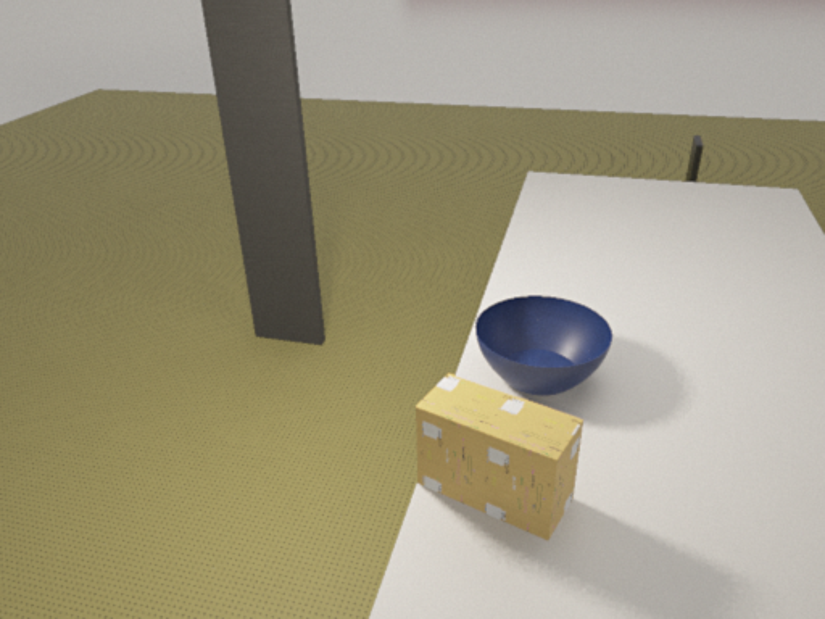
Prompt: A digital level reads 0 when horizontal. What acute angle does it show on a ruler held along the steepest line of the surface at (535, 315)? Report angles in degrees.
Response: 66

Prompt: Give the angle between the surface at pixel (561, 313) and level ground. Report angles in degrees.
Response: 71

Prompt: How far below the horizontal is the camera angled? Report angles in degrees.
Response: 30

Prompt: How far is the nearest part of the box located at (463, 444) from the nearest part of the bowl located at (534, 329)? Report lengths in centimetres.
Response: 15.2

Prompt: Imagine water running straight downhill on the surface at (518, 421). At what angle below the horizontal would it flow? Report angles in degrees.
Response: 0

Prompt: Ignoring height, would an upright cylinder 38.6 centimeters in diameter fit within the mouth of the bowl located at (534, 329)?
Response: no

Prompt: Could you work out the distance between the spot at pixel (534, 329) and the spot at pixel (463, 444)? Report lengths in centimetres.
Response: 48.2

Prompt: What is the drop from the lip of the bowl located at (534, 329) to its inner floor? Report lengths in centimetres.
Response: 9.8

